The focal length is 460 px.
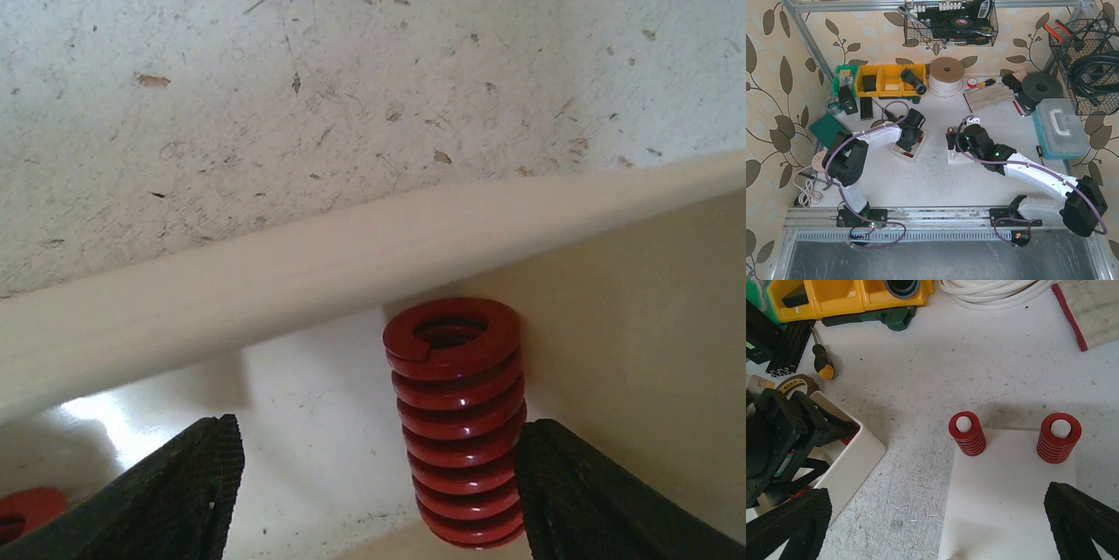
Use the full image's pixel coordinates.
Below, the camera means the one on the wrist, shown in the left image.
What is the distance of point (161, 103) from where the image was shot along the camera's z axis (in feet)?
0.292

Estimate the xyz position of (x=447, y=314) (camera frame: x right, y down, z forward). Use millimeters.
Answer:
(16, 7, 106)

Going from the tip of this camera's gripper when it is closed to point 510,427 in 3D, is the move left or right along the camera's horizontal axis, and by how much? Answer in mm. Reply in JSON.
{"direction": "right", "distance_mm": 27}

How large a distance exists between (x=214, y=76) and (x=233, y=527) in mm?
107

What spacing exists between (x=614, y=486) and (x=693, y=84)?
0.119 meters

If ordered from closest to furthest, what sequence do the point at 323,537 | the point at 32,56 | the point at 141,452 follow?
the point at 32,56 → the point at 141,452 → the point at 323,537

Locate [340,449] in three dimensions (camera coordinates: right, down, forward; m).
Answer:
(-0.011, 0.043, 0.118)

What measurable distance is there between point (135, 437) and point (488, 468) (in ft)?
0.258

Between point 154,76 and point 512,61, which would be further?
point 512,61

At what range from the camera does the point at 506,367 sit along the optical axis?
0.303 ft

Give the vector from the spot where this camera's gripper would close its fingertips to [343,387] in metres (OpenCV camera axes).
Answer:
(-0.010, -0.008, 0.018)

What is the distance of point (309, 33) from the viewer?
0.306 feet

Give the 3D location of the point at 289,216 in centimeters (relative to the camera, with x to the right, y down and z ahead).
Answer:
(-2.0, -1.5, 10.2)

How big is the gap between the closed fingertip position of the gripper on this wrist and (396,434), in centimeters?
2.8

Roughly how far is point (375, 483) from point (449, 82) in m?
0.105

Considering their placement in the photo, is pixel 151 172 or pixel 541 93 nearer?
pixel 151 172

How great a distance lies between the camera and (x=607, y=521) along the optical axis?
6.0 centimetres

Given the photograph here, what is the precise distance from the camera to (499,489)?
0.326 feet

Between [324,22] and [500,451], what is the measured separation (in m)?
0.097

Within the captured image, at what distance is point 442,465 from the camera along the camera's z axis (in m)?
0.098

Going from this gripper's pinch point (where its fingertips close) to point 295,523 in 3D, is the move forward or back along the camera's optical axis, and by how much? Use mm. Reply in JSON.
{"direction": "forward", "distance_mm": 25}

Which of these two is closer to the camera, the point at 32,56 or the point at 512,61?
the point at 32,56

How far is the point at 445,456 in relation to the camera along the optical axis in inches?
3.79

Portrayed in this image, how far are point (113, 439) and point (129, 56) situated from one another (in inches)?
3.15

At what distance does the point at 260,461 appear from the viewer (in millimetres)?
112

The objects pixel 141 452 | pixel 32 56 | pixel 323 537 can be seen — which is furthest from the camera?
pixel 323 537

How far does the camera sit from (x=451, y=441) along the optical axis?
0.096 meters
